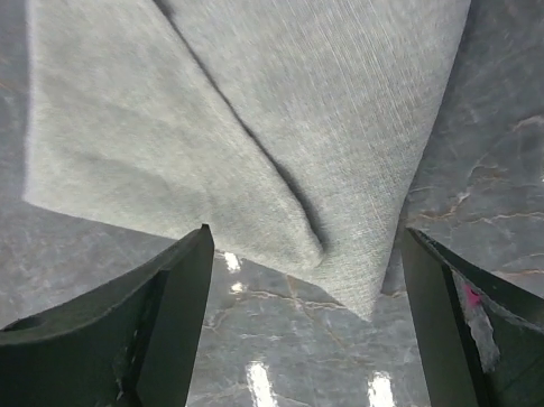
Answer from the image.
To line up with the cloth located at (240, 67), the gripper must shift left.
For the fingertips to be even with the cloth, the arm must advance 10.8 cm.
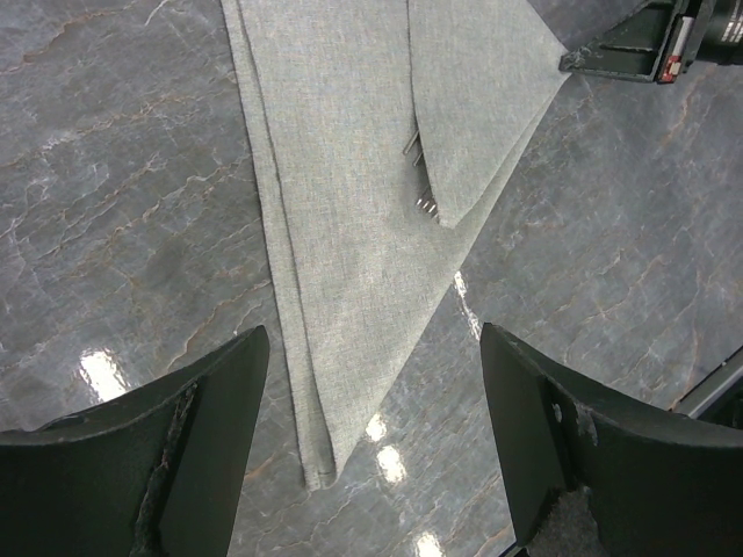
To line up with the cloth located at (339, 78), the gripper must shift left.
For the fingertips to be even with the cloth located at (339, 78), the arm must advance 25.7 cm.
